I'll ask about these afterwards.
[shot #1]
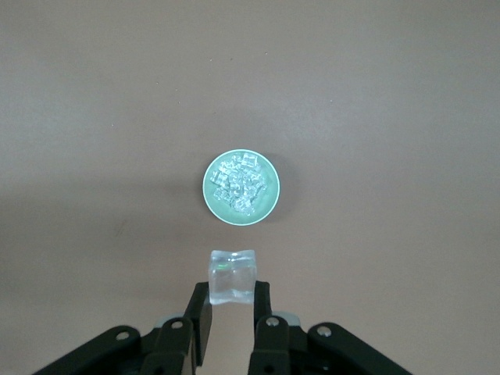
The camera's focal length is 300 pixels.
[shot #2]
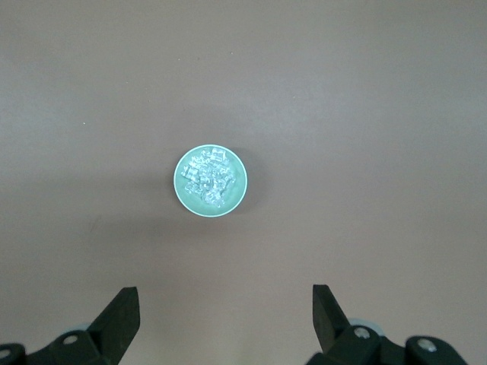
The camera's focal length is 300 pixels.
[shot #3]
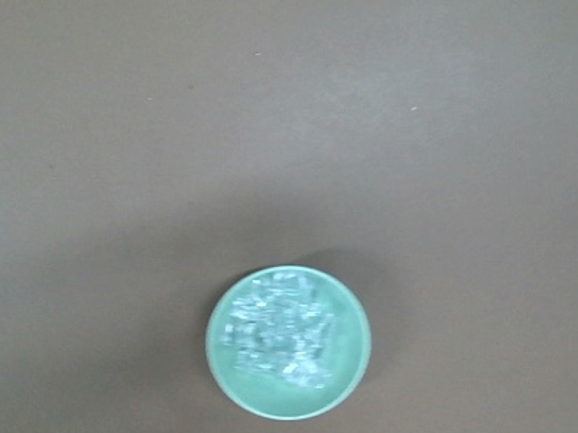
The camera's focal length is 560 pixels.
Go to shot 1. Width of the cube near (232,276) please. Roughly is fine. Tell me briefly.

1 in wide.

